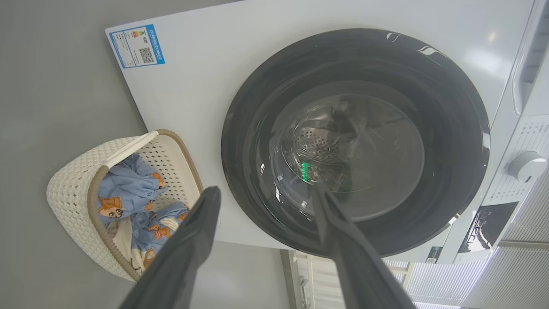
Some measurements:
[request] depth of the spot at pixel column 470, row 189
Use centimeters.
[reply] Maybe 40.4 centimeters.
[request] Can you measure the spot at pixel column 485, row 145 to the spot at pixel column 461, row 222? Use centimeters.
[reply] Estimated: 20.9 centimeters.
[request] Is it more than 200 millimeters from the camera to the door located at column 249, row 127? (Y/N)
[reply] Y.
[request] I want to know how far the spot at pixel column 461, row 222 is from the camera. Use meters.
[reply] About 0.479 meters from the camera.
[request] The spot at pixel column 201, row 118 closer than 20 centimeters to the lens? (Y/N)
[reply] N.
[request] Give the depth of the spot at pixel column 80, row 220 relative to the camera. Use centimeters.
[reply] The spot at pixel column 80, row 220 sits about 33.2 centimeters away.
